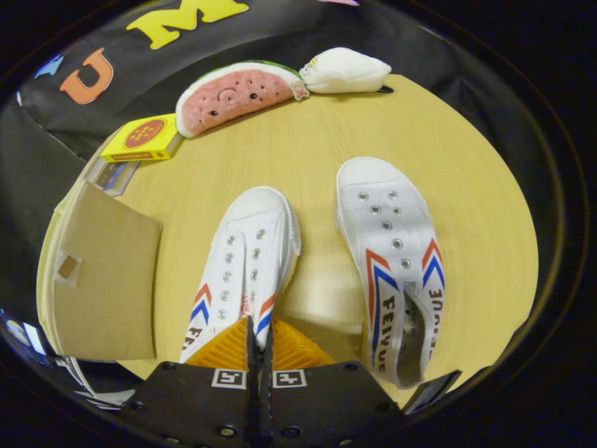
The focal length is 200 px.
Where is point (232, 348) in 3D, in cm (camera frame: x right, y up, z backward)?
(-3.5, -8.3, -9.0)

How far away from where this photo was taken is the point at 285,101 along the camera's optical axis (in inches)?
14.63

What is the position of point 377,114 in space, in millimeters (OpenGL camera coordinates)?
(149, 219, -284)

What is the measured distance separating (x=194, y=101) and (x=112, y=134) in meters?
0.463

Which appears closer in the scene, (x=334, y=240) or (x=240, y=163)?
(x=334, y=240)

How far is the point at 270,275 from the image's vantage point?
136 millimetres

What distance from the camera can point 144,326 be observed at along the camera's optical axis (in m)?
0.173

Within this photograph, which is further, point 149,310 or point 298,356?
point 149,310

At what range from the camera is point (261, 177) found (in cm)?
27.1

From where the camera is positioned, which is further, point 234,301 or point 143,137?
point 143,137

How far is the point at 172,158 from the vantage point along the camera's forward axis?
369 millimetres

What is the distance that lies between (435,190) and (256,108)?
0.363 m

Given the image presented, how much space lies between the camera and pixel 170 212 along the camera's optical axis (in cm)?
28.9

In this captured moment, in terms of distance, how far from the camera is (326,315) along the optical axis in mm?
162

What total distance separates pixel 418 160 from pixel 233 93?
1.135ft

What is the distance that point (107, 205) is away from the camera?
0.166m

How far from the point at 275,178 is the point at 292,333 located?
0.708ft

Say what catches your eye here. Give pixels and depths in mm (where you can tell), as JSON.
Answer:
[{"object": "plush watermelon slice", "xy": [236, 96], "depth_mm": 299}, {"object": "storage box", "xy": [102, 280], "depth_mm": 136}, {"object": "small yellow carton", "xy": [142, 138], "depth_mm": 354}, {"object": "white plush toy", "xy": [346, 71]}]
